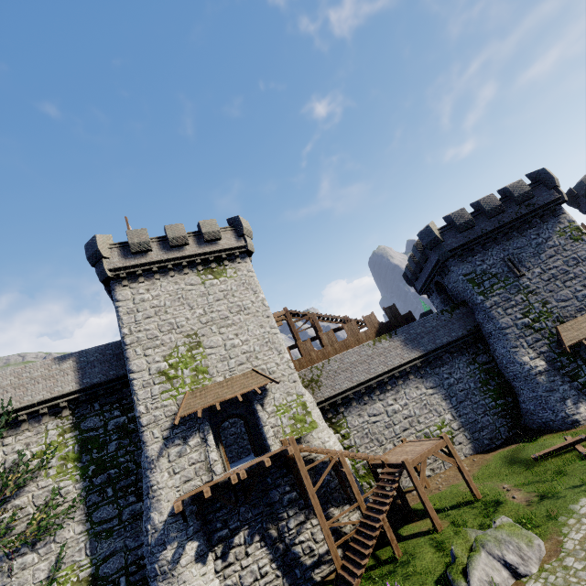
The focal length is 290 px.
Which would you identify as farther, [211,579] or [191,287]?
[191,287]

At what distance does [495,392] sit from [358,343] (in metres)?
10.9

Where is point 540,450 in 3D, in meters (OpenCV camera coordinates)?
(14.65, 9.34, 17.33)

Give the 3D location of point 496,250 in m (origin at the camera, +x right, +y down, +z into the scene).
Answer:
(16.57, -3.46, 23.83)

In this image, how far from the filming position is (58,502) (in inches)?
624

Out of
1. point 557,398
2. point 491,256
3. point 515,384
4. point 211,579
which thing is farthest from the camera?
point 491,256

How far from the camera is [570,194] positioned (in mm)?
33000

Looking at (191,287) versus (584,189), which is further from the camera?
(584,189)

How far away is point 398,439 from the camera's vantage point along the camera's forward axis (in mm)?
21016

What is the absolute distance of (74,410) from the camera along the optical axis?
18266 mm

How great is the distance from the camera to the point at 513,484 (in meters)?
15.7

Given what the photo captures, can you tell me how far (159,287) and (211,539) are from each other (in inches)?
593

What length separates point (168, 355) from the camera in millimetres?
18422

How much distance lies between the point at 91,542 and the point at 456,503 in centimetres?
1976

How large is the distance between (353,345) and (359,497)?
1062cm

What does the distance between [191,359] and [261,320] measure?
5343mm

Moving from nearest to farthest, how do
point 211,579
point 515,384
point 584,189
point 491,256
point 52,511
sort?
point 211,579, point 52,511, point 515,384, point 491,256, point 584,189

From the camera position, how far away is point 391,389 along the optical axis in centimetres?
2241

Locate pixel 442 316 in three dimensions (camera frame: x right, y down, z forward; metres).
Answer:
(12.44, 1.94, 24.34)

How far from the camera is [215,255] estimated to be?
73.5 feet

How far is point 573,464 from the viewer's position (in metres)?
15.0

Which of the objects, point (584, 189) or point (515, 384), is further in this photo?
point (584, 189)

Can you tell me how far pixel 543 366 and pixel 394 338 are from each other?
1005cm
